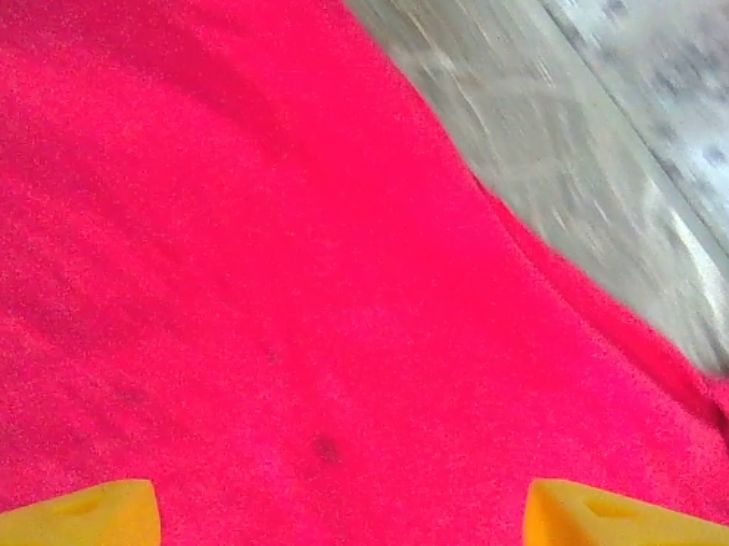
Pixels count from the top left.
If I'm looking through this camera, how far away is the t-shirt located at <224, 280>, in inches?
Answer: Depth: 7.7 inches.
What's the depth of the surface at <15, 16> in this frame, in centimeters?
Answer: About 16.5 centimeters.
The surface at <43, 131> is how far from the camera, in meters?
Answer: Estimated at 0.168 meters.
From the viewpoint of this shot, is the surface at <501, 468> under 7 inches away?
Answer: No.
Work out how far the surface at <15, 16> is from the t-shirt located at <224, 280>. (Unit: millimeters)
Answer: Looks like 100 millimeters.
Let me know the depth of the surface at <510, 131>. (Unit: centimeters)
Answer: Maybe 27.8 centimeters.
